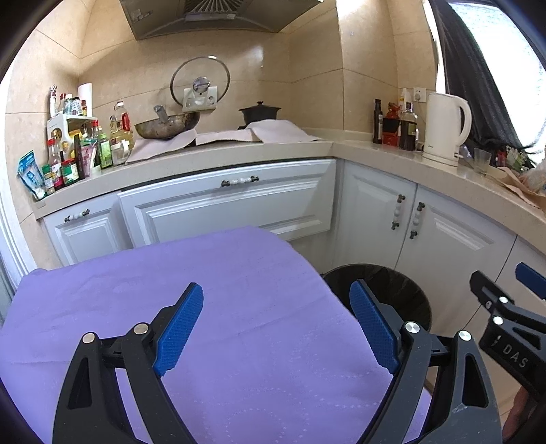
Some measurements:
1. Give an estimate of the distance between the purple cloth located at (239, 307) and the spot at (197, 328).
About 69 millimetres
2. Identify the one closer to the camera: the bin located at (392, 290) or the purple cloth located at (239, 307).
The purple cloth
3. What depth does the camera see the spot at (228, 266) at?
About 372 millimetres
4. Is it the spot at (160, 198) or the spot at (197, 328) that's closer to the camera?
The spot at (197, 328)
5. Is the spot at (293, 142) less than 310 millimetres from the camera? Write 1 for yes and 0 for no.
0
6. Please report the distance between the lens and the spot at (313, 310).
About 276 millimetres
7. What depth would a depth sensor at the camera report for the spot at (157, 194)?
About 542 millimetres
